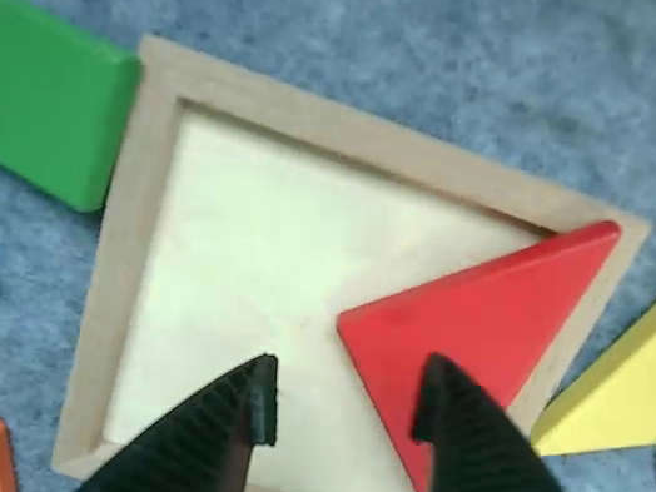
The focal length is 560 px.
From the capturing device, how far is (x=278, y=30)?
0.419ft

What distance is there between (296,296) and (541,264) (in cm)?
5.9

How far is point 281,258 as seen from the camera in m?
0.142

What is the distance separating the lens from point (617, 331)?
15.1 cm

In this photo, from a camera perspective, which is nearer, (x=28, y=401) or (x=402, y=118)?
(x=402, y=118)

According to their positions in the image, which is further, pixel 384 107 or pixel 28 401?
pixel 28 401

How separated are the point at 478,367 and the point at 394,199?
4.7cm

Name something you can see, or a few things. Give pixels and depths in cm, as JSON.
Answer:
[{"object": "wooden tray", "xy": [132, 266], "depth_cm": 13.8}, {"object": "red triangle", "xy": [476, 321], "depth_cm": 13.6}]

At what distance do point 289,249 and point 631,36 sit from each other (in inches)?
3.57

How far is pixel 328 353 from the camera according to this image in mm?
151

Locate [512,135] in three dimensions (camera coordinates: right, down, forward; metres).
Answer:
(0.043, -0.026, 0.135)

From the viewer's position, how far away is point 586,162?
0.448 ft

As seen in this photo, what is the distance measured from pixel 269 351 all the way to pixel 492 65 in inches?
3.52

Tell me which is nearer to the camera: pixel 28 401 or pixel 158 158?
pixel 158 158

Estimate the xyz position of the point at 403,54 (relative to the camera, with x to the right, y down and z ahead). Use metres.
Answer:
(0.017, -0.043, 0.129)

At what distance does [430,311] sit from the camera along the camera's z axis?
13.6cm

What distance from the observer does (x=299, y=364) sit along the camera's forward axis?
0.152 metres

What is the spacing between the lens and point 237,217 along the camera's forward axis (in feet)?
0.456
